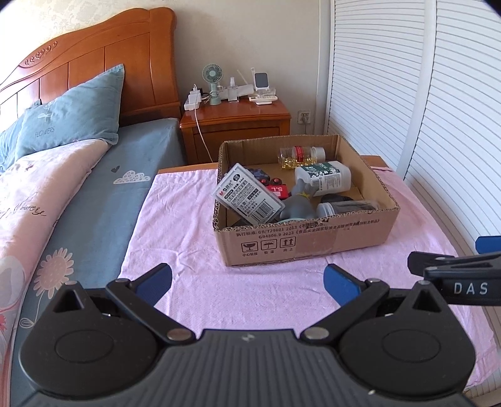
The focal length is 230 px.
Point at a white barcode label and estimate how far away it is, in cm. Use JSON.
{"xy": [249, 196], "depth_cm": 30.6}
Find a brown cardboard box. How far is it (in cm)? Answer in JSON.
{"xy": [308, 241], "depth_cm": 29.3}
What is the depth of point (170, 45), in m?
0.85
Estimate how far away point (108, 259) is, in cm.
43.6
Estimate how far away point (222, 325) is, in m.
0.26
